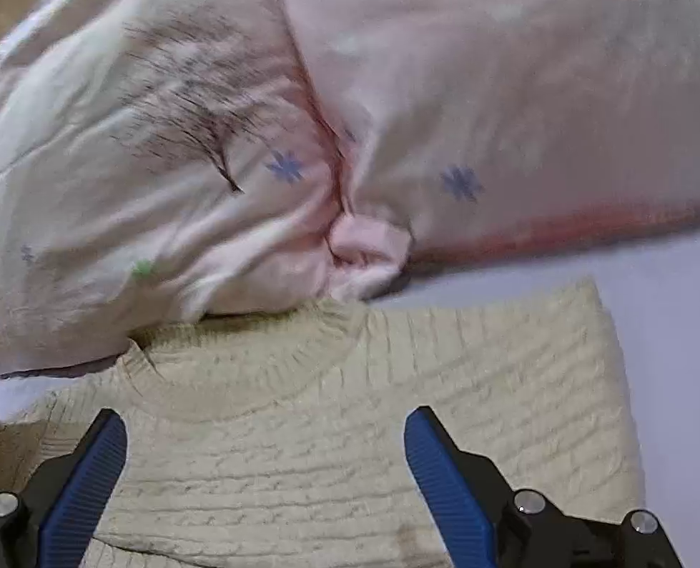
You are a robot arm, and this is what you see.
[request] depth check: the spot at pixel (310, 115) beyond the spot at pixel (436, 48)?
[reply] yes
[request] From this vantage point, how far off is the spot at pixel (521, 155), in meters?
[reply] 0.238 m or so.
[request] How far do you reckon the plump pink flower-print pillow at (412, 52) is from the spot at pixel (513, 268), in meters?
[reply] Estimated: 0.144 m.
